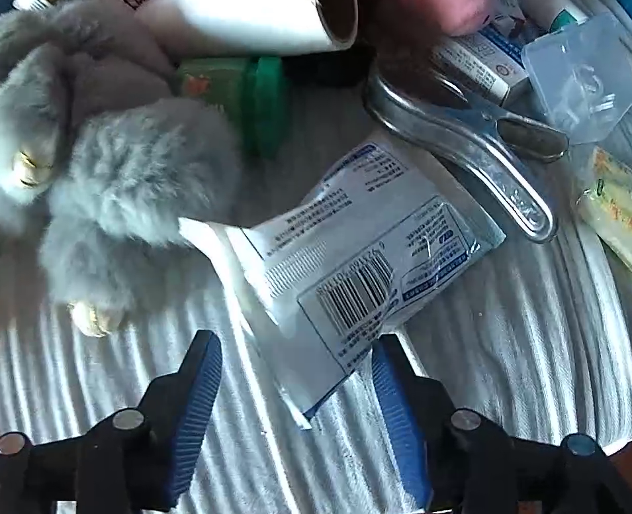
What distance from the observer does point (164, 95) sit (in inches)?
5.33

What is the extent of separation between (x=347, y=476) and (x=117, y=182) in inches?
5.01

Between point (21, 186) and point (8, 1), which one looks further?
point (8, 1)

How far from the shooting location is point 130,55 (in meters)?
0.13

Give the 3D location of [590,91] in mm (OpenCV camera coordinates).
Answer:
(156, -90, 176)

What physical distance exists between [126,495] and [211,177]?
10.6cm

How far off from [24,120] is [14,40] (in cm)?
4.6

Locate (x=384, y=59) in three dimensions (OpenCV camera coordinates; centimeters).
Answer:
(3.4, -9.4, 17.8)

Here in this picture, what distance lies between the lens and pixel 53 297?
0.469 feet

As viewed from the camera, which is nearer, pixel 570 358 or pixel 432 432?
pixel 432 432

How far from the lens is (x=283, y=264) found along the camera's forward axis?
12.1cm

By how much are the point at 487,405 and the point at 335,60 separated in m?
0.16

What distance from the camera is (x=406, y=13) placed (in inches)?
6.73

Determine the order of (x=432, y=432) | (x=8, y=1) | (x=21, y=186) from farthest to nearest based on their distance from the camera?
1. (x=8, y=1)
2. (x=21, y=186)
3. (x=432, y=432)

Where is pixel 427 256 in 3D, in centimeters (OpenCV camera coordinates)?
(3.8, 0.0, 13.7)

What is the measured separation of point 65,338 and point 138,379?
1.44 inches

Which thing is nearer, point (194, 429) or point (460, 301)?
point (194, 429)

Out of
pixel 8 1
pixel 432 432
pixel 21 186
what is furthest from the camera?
pixel 8 1

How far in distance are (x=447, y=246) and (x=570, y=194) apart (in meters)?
0.09

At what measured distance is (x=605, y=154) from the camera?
160 millimetres

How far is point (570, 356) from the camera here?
14.2cm

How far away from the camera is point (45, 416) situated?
127 millimetres

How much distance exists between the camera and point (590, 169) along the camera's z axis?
0.16m
